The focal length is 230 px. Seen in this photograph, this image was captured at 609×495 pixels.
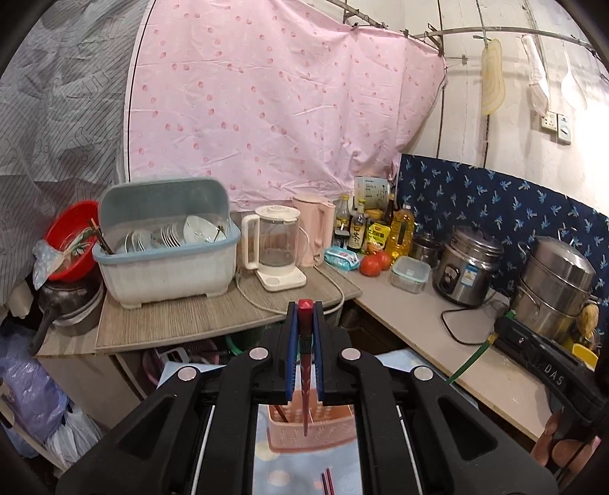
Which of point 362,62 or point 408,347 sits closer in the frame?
point 408,347

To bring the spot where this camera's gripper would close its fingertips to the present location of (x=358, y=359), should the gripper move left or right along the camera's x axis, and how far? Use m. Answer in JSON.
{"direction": "right", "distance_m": 0.019}

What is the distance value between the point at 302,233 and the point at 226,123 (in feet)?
1.503

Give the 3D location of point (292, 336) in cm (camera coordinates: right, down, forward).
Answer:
(-0.5, 3.7, 9.2)

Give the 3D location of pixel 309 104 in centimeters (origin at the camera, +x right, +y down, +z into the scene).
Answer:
(1.8, -55.8, 79.3)

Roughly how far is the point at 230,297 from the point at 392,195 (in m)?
0.905

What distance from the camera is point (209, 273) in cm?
56.8

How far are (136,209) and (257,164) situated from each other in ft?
1.482

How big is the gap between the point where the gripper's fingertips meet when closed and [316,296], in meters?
0.575

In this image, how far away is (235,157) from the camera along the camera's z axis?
2.425ft

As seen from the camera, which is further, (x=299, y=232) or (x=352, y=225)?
(x=352, y=225)

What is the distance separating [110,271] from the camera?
41.5 cm

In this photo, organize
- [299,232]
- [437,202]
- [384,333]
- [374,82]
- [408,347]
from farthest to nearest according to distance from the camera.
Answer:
1. [437,202]
2. [374,82]
3. [299,232]
4. [384,333]
5. [408,347]

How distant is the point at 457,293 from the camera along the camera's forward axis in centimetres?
71.6

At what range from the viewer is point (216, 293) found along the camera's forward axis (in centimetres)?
62.8

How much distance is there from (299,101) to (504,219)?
972mm

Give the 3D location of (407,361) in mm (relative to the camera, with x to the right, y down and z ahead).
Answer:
(280, 312, 545)

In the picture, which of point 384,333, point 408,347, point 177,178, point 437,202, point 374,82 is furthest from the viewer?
point 437,202

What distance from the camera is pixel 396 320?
65.5 centimetres

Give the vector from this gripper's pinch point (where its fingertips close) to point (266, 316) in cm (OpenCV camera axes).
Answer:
(-9.9, 14.5, 45.4)

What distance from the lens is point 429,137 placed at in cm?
107.4

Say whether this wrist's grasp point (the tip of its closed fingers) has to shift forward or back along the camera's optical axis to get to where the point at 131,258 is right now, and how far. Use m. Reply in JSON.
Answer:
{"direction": "forward", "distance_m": 0.298}

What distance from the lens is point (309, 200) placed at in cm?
78.2

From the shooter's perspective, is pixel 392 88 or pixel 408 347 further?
pixel 392 88

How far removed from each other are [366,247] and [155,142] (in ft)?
3.142

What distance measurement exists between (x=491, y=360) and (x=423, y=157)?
0.992 metres

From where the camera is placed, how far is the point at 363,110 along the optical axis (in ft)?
3.078
